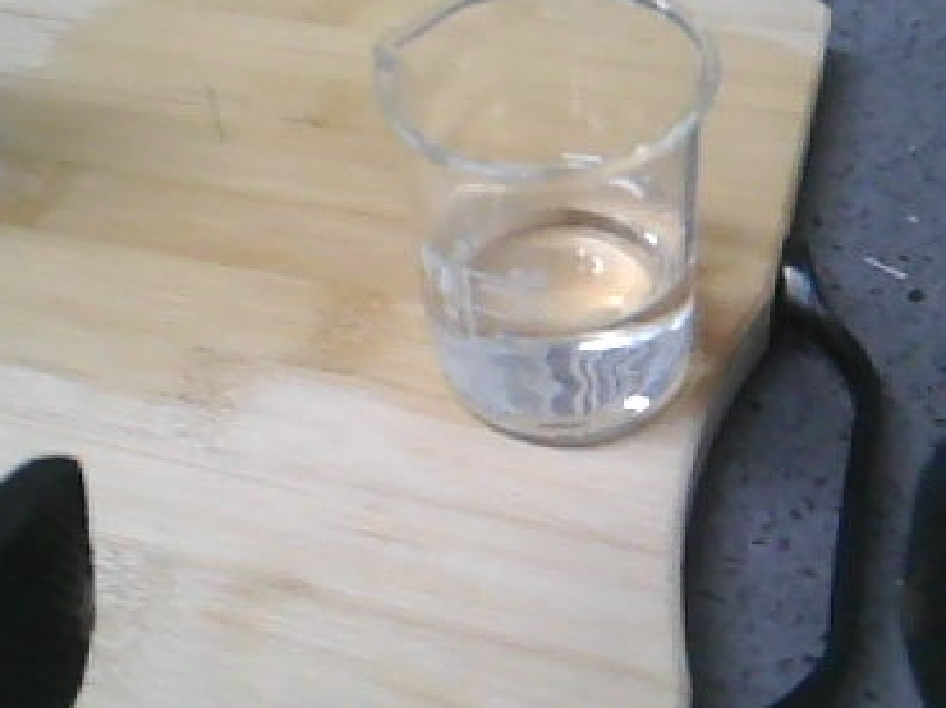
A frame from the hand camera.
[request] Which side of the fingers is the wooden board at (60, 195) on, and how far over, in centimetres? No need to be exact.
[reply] left 9
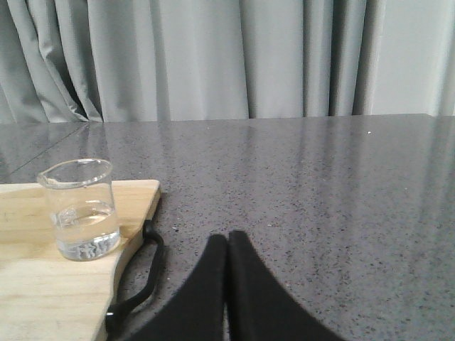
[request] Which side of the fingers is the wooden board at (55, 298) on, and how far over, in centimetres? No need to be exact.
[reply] left 11
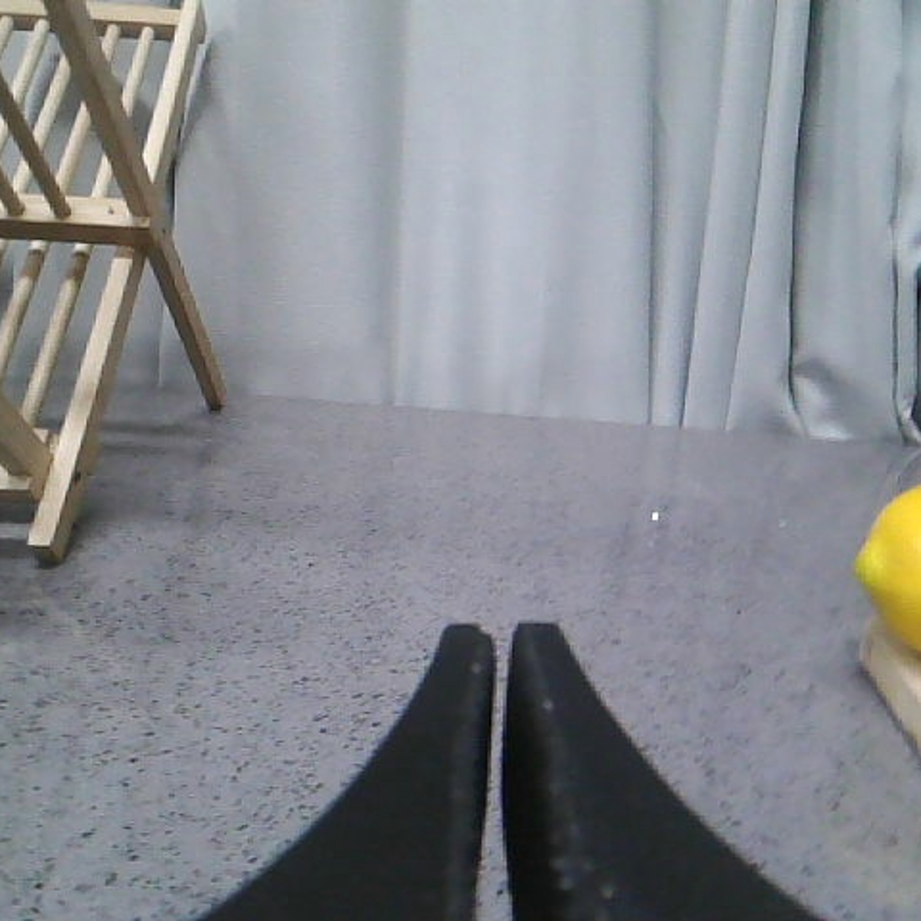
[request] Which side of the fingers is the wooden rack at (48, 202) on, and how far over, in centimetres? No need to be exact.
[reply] left 22
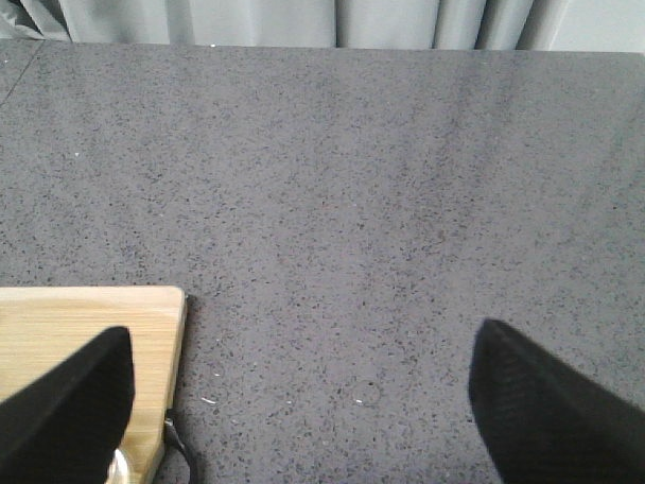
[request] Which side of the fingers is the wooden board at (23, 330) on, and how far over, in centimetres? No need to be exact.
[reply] left 17
